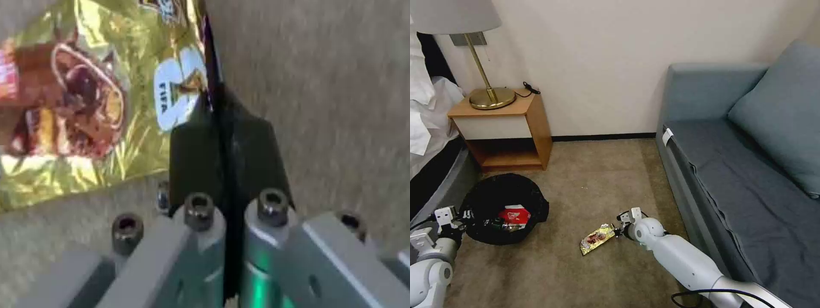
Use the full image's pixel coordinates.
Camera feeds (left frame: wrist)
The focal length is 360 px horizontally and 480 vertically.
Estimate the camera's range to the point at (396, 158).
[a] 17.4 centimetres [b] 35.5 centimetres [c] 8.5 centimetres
a
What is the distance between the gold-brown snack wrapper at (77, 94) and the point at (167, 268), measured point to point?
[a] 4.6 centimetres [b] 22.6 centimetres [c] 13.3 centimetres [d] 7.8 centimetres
c
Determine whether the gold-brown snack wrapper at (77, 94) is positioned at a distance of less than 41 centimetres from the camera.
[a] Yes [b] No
a
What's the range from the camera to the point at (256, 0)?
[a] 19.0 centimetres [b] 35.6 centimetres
a
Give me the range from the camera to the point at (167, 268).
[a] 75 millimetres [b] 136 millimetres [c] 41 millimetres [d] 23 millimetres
a
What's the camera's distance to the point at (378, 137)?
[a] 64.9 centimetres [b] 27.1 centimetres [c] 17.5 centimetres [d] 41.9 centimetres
c
